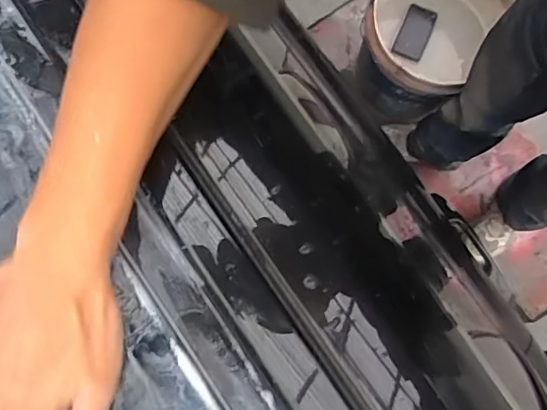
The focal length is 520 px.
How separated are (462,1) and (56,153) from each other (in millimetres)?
1117

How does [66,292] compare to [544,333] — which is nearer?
[66,292]

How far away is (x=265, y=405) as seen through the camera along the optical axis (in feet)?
1.071

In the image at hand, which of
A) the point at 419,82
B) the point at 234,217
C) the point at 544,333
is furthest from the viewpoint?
the point at 544,333

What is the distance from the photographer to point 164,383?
12.42 inches

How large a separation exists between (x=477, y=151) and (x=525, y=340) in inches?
17.40

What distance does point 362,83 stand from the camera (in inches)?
48.86

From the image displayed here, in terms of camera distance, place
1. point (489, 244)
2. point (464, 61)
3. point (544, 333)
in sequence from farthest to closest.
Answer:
point (544, 333)
point (489, 244)
point (464, 61)

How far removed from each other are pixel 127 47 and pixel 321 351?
8.59 inches

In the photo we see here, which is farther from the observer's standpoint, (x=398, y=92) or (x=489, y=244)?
(x=489, y=244)

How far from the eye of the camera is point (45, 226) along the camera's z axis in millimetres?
268

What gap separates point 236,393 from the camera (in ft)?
1.064

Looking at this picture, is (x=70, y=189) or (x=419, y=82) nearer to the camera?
(x=70, y=189)

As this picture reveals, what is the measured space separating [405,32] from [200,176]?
979 mm

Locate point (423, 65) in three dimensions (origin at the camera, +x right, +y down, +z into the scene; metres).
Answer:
(0.343, -0.319, 1.196)

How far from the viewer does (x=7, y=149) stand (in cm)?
33.2

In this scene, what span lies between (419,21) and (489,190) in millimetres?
494

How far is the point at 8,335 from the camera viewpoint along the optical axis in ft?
0.898

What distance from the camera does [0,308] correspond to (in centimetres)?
27.8

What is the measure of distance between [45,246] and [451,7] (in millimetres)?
1135

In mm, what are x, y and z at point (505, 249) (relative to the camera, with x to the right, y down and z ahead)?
(585, 111, 1339)

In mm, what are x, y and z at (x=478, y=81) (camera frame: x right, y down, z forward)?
(355, -214, 910)

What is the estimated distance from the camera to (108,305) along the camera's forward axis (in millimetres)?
286
